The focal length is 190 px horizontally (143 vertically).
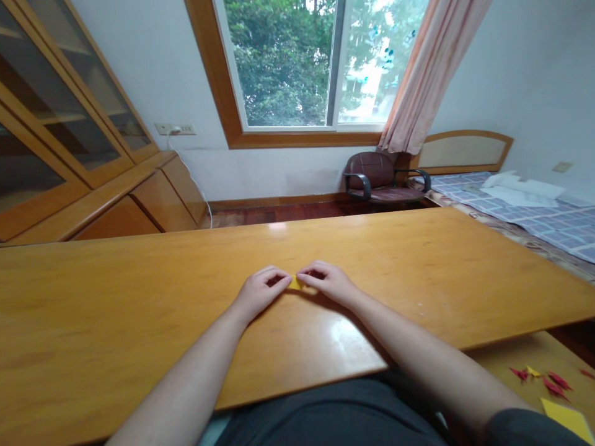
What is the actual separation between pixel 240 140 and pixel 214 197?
761 mm

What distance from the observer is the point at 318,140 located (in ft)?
5.383

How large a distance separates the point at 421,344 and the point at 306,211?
168.6 centimetres

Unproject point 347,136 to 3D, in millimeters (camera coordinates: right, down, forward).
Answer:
(418, -972, 1600)

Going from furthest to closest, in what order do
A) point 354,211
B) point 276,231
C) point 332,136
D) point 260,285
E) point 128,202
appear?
point 354,211 > point 332,136 > point 128,202 > point 276,231 > point 260,285

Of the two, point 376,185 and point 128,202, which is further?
point 376,185

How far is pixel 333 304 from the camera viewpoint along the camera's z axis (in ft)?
1.317

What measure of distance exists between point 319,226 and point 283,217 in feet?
4.074

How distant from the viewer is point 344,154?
178.9cm

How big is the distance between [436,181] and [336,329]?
1897 millimetres

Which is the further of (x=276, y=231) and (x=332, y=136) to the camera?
(x=332, y=136)

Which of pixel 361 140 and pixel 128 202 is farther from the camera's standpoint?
pixel 361 140

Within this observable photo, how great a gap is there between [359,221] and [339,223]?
0.075m

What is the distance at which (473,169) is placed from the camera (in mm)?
1870

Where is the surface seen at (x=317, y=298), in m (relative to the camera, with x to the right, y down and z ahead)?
(0.044, 0.214, 0.414)

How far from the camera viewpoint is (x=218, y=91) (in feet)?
4.227

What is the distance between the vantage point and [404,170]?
1745 millimetres

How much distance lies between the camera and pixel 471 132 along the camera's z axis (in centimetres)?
157.0

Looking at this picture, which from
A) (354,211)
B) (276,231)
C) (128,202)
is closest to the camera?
(276,231)

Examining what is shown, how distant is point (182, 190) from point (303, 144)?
3.535 feet

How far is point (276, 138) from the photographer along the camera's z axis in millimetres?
1591

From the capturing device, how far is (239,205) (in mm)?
2045

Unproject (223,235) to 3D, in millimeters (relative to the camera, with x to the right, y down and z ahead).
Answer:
(-228, 53, 615)
